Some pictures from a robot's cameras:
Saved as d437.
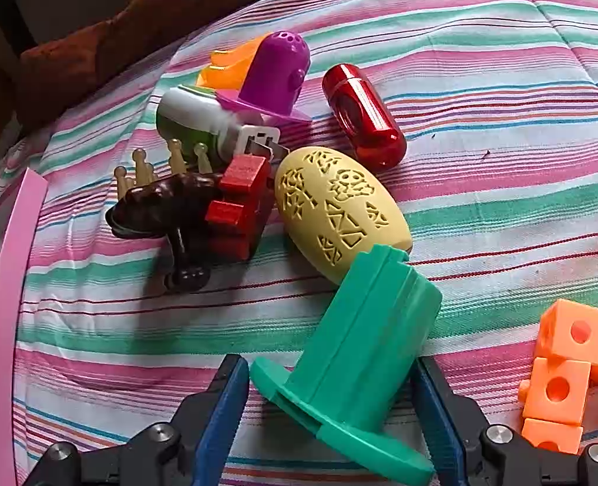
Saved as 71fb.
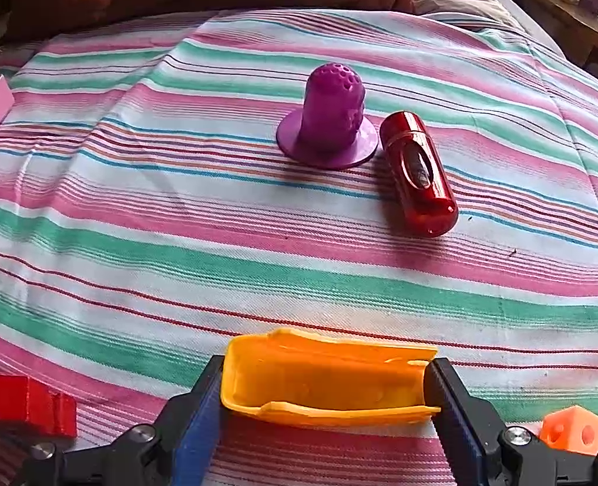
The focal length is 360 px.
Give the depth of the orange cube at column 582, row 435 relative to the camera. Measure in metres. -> 0.084 m
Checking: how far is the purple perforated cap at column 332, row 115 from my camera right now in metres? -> 0.173 m
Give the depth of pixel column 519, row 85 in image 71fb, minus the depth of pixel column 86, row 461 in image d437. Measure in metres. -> 0.194 m
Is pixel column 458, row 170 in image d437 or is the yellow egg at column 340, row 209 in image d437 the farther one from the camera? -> pixel column 458, row 170 in image d437
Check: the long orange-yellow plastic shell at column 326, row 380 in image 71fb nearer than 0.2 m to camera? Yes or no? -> yes
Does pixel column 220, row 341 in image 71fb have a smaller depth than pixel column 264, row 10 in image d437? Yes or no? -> yes
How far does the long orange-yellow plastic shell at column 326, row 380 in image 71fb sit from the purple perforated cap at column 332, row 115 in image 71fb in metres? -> 0.126 m
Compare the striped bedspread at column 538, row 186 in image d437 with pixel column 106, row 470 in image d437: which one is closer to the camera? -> pixel column 106, row 470 in image d437
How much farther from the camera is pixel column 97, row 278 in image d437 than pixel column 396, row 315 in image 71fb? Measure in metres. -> 0.070 m
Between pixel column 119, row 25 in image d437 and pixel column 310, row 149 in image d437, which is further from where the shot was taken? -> pixel column 119, row 25 in image d437
